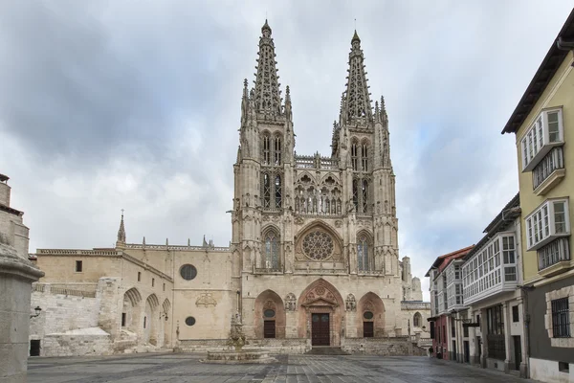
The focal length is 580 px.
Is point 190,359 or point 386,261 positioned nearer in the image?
point 190,359

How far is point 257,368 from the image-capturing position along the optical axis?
83.0ft

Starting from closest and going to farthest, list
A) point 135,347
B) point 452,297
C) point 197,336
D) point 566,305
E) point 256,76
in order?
point 566,305 < point 452,297 < point 135,347 < point 197,336 < point 256,76

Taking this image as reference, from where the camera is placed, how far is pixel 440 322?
38531mm

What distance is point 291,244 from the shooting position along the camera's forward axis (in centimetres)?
5566

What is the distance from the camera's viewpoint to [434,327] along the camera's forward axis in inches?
1644

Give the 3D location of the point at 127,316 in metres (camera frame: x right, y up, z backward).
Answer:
(-11.12, -8.71, -40.25)

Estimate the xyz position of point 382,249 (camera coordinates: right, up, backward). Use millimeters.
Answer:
(9439, -5739, -57188)

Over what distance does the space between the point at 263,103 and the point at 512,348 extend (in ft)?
144

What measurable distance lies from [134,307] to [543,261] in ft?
104

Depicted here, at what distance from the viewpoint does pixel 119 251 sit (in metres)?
37.3

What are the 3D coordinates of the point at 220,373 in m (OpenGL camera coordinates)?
(-2.40, -6.57, -20.80)

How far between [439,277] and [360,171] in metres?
25.0

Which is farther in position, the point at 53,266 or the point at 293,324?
the point at 293,324

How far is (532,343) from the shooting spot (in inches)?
722

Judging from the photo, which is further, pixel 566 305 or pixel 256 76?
pixel 256 76

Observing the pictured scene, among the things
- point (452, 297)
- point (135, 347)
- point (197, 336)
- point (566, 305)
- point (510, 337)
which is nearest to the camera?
point (566, 305)

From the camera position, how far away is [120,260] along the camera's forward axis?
37375mm

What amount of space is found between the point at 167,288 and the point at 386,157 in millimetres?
25925

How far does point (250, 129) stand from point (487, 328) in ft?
120

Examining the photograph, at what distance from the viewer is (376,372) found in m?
22.9

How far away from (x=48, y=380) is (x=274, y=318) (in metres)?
39.6

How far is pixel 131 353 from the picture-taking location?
126ft
